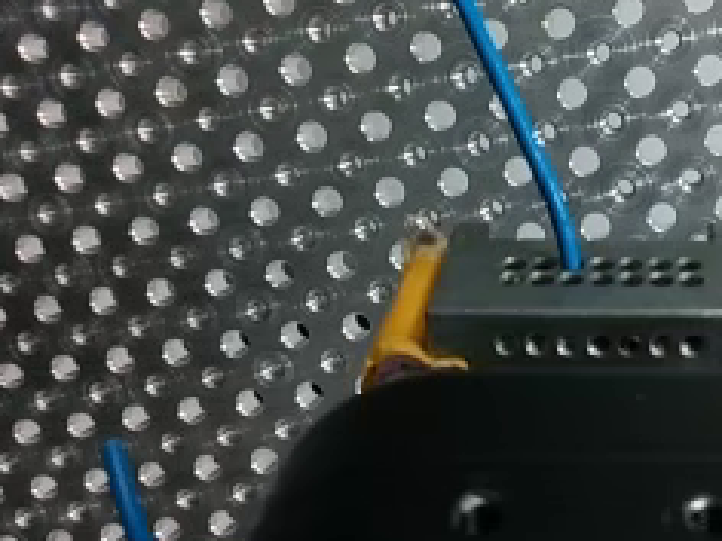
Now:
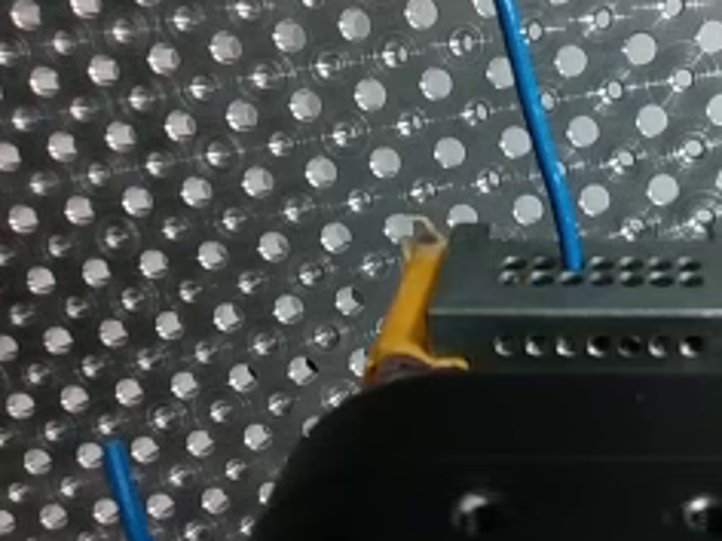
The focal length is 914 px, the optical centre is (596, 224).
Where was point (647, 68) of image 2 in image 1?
[566, 42]
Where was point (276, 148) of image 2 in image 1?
[205, 123]
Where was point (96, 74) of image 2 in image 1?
[26, 53]
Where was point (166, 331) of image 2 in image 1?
[99, 307]
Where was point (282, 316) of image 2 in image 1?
[214, 290]
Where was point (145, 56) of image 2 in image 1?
[74, 34]
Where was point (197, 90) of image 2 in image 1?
[126, 66]
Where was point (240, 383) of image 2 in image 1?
[173, 358]
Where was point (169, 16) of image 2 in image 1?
out of view
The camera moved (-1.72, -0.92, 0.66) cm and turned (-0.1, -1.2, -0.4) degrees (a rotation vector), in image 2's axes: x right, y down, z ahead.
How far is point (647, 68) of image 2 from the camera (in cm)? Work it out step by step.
Match in image 1: (566, 42)
Lens distortion: small
Without the rotation = (566, 42) rotated by (0.1, 1.2, 0.4) degrees = (586, 40)
Parallax in x = 586 - 647 = -61 px
Pixels from centre = 586 - 596 = -10 px
Depth = (focal length * move right - pixels from centre * move ahead) / parallax = (914 * (-1.72) - (-10) * 0.66) / (-61) = (-1572.08 - (-6.6)) / (-61) = -1565.48 / (-61) = 25.7 cm
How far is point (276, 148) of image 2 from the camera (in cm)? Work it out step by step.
Match in image 1: (205, 123)
Lens distortion: small
Without the rotation = (205, 123) rotated by (0.1, 1.2, 0.4) degrees = (228, 120)
Parallax in x = 228 - 276 = -48 px
Pixels from centre = 228 - 596 = -368 px
Depth = (focal length * move right - pixels from centre * move ahead) / parallax = (914 * (-1.72) - (-368) * 0.66) / (-48) = (-1572.08 - (-242.88)) / (-48) = -1329.2 / (-48) = 27.7 cm
